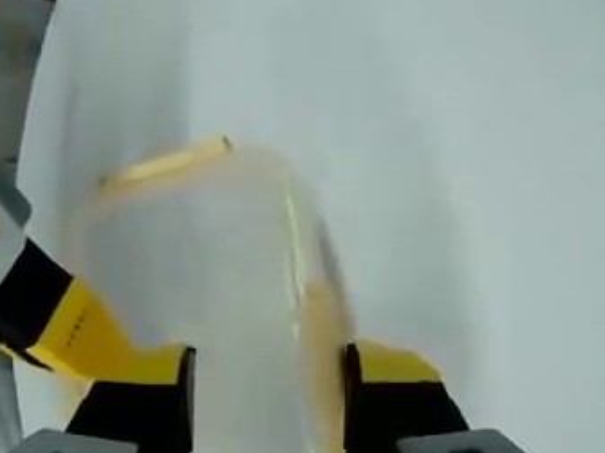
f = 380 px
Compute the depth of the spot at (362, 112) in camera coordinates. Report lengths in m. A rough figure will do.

0.21 m.

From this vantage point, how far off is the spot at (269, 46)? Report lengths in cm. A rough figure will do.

24 cm.

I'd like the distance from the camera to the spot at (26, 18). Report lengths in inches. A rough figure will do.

12 in.

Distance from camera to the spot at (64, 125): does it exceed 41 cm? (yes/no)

No.

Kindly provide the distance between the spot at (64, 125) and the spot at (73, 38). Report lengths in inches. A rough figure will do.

4 in.

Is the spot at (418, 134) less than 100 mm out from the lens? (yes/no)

No.

